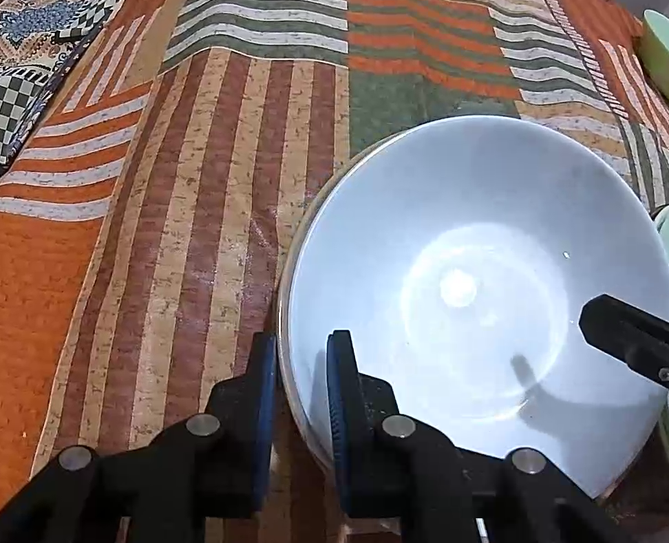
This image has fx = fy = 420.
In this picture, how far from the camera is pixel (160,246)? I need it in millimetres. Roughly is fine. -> Its depth is about 158 mm.
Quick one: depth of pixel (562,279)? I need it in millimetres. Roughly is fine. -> Its depth is about 165 mm.
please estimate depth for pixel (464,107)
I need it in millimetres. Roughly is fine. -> Roughly 226 mm from the viewpoint.
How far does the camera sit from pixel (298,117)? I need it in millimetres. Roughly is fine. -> Around 201 mm.
